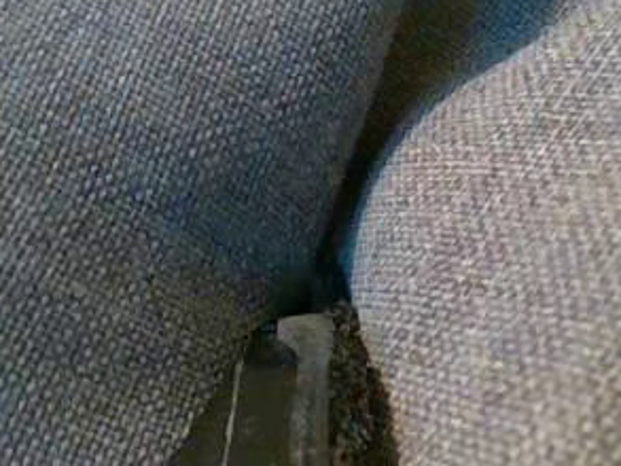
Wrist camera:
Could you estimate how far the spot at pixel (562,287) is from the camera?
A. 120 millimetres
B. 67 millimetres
B
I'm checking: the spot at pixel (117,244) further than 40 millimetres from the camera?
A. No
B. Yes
B
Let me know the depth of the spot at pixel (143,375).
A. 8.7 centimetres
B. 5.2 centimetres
A
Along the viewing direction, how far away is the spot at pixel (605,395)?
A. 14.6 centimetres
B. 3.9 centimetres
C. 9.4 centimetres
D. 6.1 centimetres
D
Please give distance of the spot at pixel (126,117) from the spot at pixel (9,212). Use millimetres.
15 millimetres
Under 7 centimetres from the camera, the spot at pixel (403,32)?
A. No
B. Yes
A
